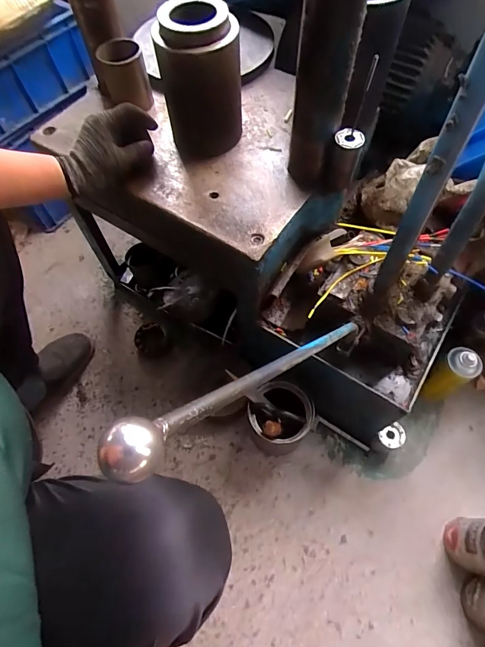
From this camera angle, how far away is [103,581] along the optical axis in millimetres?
301

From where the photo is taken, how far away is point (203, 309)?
88.6 centimetres

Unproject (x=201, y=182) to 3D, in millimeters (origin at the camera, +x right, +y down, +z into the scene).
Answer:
(-62, -213, 564)

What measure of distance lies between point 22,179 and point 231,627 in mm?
805

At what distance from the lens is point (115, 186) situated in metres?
0.540

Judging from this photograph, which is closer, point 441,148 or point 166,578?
point 166,578

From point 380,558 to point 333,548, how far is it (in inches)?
3.48

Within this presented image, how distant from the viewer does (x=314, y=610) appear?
68.0cm

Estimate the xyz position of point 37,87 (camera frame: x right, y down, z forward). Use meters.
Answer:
(-0.490, -0.562, 0.890)

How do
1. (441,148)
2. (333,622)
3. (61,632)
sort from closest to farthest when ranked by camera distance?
(61,632) → (441,148) → (333,622)

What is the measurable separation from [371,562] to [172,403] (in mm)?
515

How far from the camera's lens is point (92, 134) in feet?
1.699

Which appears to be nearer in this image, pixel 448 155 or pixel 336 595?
pixel 448 155

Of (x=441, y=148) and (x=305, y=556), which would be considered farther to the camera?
(x=305, y=556)

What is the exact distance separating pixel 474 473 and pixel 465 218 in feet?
1.887

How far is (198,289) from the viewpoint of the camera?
0.912m

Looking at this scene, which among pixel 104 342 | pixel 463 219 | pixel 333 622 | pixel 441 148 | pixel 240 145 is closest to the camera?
pixel 441 148

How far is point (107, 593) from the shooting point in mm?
300

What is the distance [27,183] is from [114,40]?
0.953ft

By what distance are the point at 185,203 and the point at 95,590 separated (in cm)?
46.4

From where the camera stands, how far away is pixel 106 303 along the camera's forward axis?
98.2 centimetres

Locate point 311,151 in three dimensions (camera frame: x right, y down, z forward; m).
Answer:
(0.098, -0.246, 0.534)

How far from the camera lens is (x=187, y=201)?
1.799 ft
